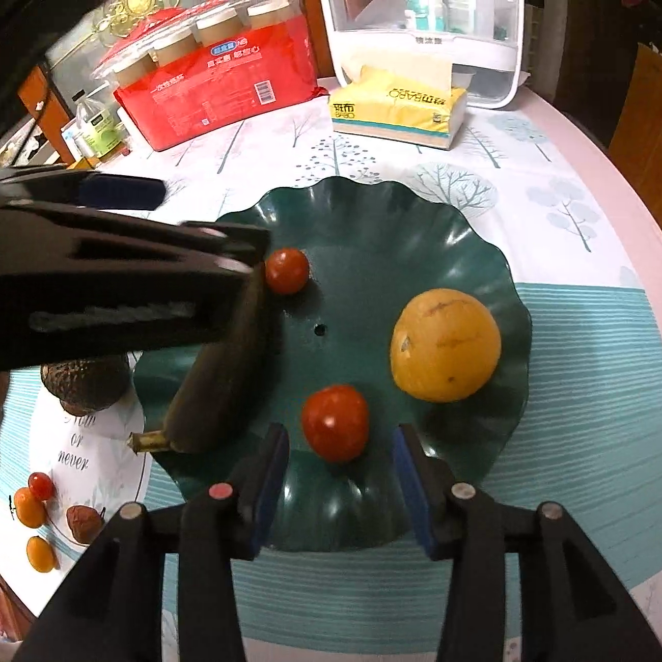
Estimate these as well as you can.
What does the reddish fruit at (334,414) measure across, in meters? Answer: About 0.031 m.
